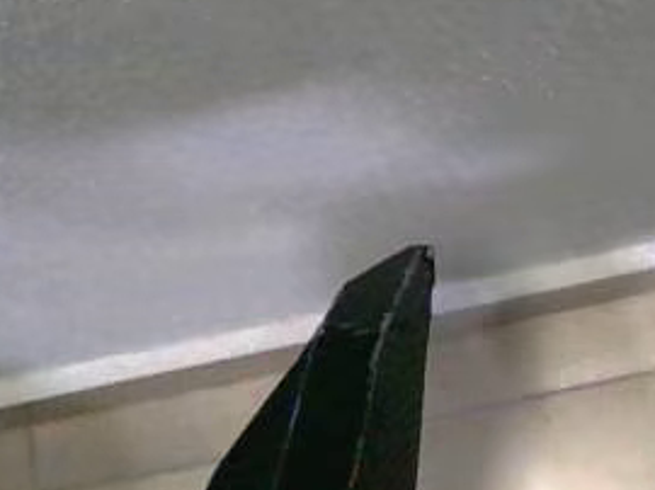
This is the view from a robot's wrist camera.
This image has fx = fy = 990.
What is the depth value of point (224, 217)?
357 mm

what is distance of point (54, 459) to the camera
732 mm

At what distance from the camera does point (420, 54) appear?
253 mm

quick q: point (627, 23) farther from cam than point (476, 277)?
No

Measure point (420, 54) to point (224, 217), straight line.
125 mm

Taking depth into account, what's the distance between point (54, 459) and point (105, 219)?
434 mm

